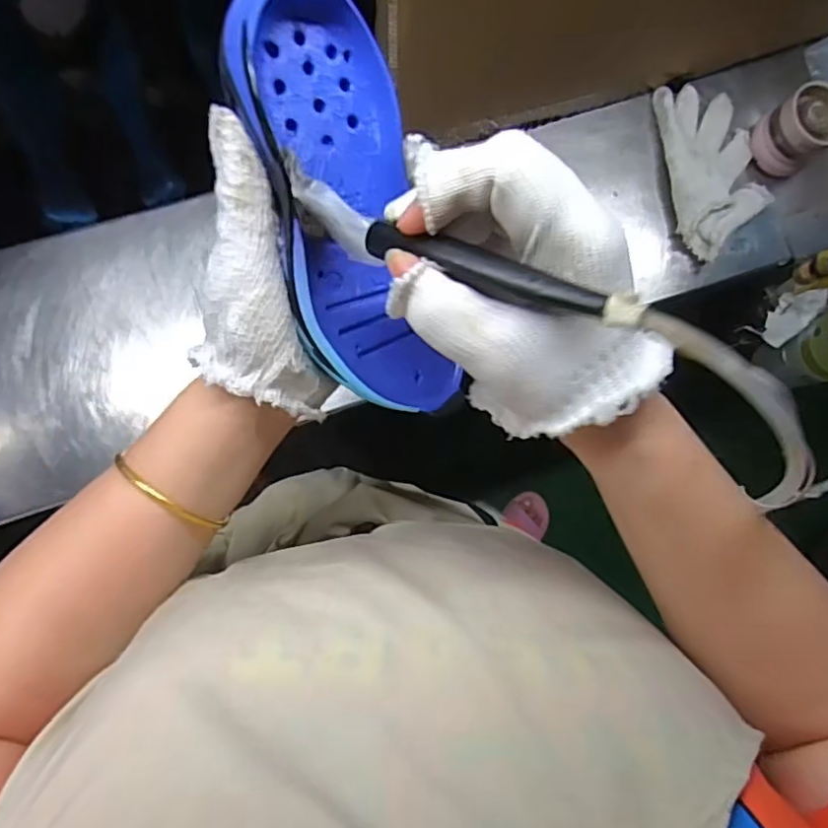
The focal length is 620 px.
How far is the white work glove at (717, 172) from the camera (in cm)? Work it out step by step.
Endpoints: (684, 85), (716, 256)
Actual size ≈ 18.1 cm
Apparent size = √((716 - 684)² + (256 - 85)²) = 174 px
Depth = focal length · actual size / apparent size = 620 · 18.1 / 174 = 64.5 cm
